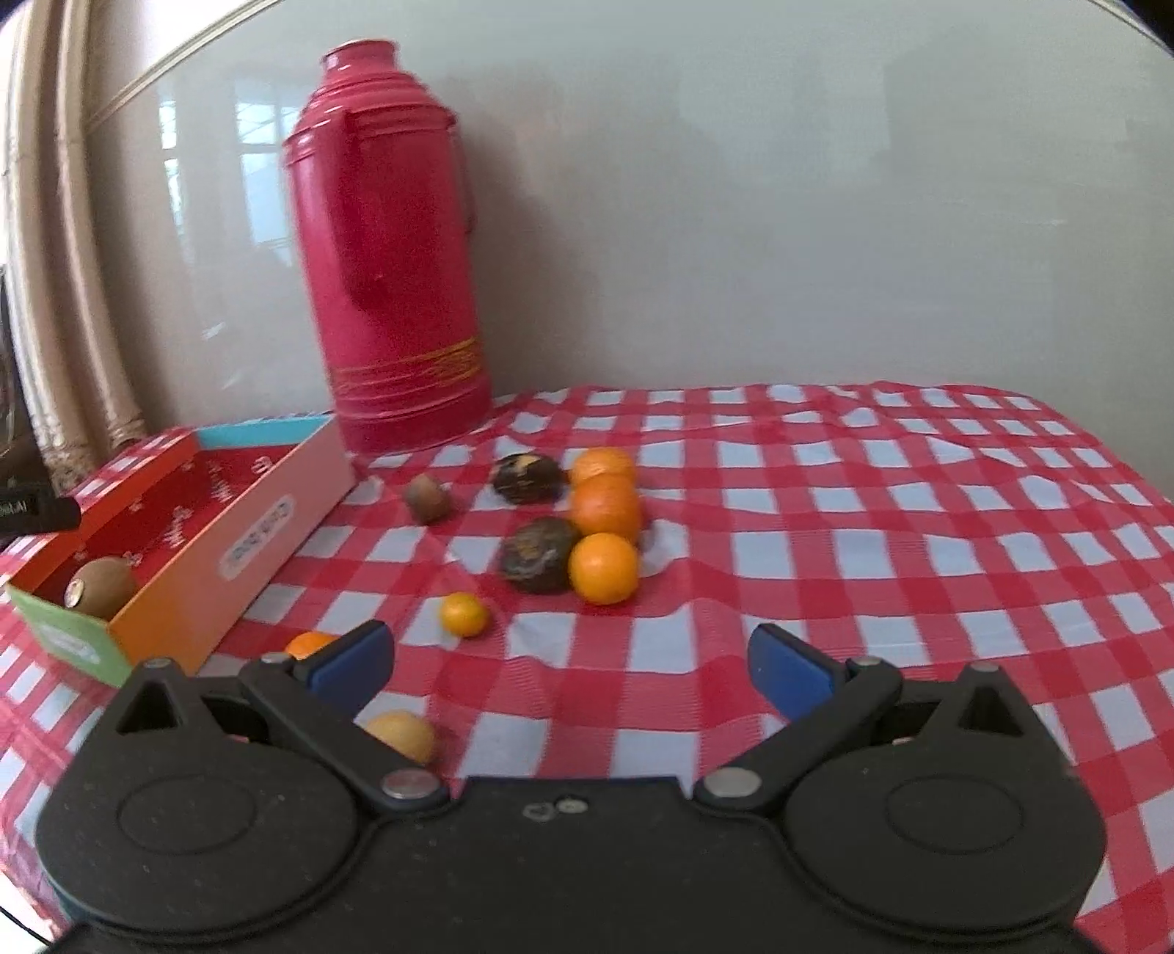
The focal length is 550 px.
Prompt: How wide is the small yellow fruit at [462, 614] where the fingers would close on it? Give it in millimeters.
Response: 22 mm, roughly.

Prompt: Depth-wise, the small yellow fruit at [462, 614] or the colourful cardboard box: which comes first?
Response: The small yellow fruit is nearer.

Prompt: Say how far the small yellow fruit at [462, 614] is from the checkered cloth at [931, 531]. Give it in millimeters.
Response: Looks like 258 mm.

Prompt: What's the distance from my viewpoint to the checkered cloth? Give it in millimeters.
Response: 265 mm or so.

